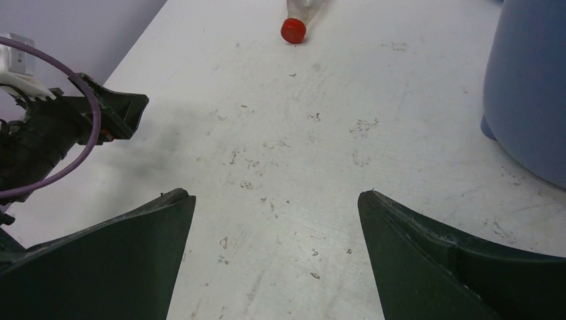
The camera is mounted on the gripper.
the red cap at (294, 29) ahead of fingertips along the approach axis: 378 mm.
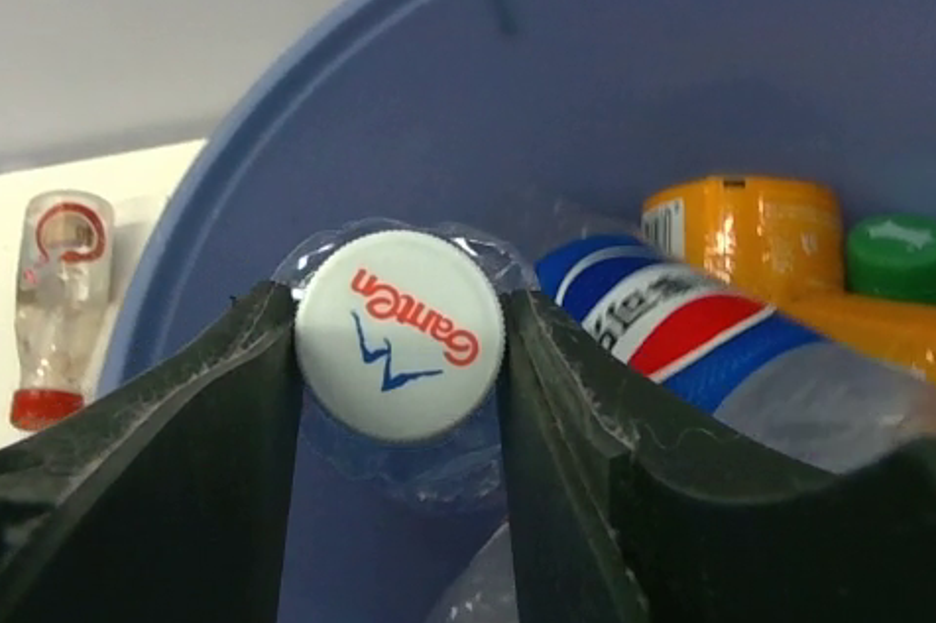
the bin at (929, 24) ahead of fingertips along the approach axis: 85 mm.
